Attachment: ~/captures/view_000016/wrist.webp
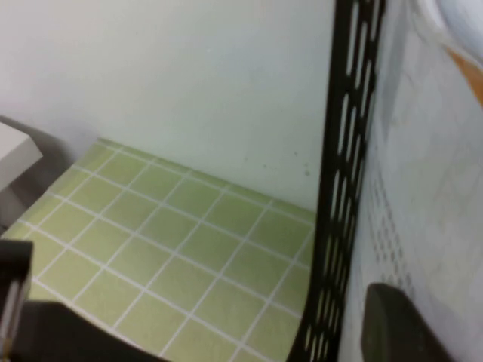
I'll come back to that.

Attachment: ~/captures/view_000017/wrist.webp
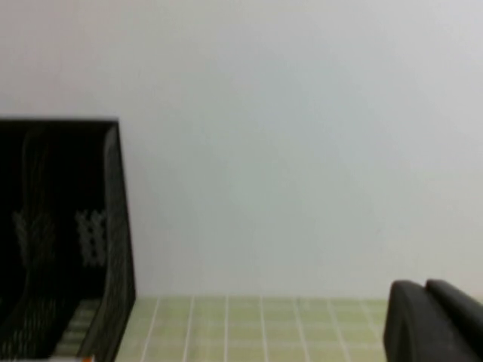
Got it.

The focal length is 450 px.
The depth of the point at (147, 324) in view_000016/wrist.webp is 0.407 m.
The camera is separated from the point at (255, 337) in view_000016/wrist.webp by 0.390 m.
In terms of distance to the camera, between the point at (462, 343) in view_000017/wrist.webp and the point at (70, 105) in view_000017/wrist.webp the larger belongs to the point at (70, 105) in view_000017/wrist.webp.
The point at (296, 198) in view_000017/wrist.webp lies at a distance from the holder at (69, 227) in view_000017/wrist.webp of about 0.293 m.
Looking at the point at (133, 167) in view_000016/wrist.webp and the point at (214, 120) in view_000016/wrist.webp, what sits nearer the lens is the point at (214, 120) in view_000016/wrist.webp.
